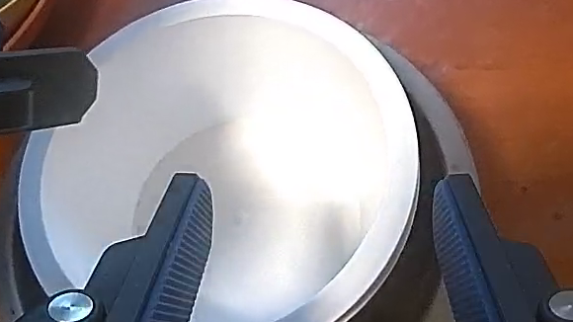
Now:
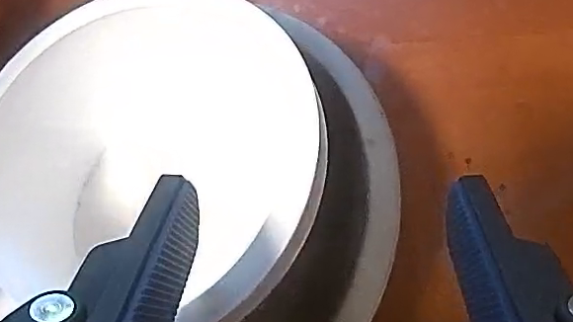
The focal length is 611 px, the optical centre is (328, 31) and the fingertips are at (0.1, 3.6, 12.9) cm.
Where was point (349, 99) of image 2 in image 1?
[433, 125]
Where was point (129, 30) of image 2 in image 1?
[238, 35]
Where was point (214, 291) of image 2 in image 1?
[299, 314]
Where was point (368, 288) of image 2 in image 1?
out of view
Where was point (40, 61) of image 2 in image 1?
[135, 51]
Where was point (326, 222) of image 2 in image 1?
[409, 255]
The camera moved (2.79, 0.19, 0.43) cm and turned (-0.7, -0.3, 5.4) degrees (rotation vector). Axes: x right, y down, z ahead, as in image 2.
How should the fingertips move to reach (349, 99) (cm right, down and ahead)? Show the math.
Match in image 1: (433, 125)
Lens distortion: small
Without the rotation = (433, 125) rotated by (0.7, 0.3, -5.4) degrees = (444, 107)
Parallax in x = 444 - 349 = 95 px
Pixels from centre = 444 - 328 = 116 px
Depth = (focal length · move right - pixels from centre · move ahead) / parallax = (611 · 2.79 - 116 · 0.43) / 95 = (1704.69 - 49.88) / 95 = 1654.81 / 95 = 17.4 cm
Right of the camera = (x - centre x) · depth / focal length = (349 - 328) · 17.4 / 611 = 0.6 cm
Down from the camera = (y - centre y) · depth / focal length = (99 - 31) · 17.4 / 611 = 1.9 cm
From the fingertips = (right, down, depth) - fingertips = (0.6, 1.9, 17.4) - (0.1, 3.6, 12.9) = (0.5, -1.7, 4.5) cm
Would closing now pinch that exact spot? no
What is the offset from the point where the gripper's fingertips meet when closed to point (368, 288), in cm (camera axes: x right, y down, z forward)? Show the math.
Match in image 1: out of view, so can't triangulate
Estimated depth ≈ 13.4 cm
Right of the camera ≈ 0.9 cm
Down from the camera ≈ 6.0 cm
From the fingertips = (right, down, depth) - fingertips = (0.9, 6.0, 13.4) - (0.1, 3.6, 12.9) = (0.8, 2.4, 0.5) cm
Would closing now pinch that exact spot? no
